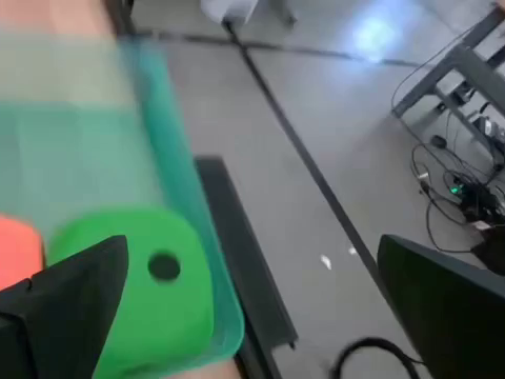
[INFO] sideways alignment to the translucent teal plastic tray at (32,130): 17 centimeters to the left
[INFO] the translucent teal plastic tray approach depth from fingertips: 20 centimeters
